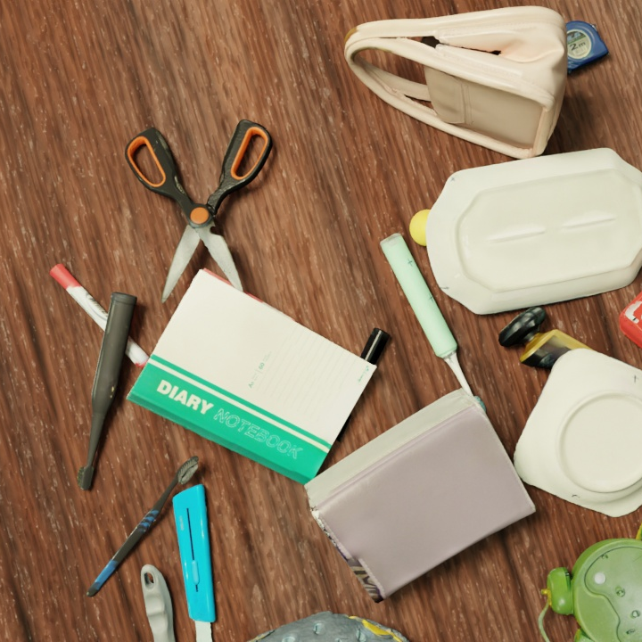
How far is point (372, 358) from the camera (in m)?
0.88
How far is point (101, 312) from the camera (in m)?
0.88
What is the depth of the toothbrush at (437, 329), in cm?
89.9
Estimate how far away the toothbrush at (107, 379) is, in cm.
86.4
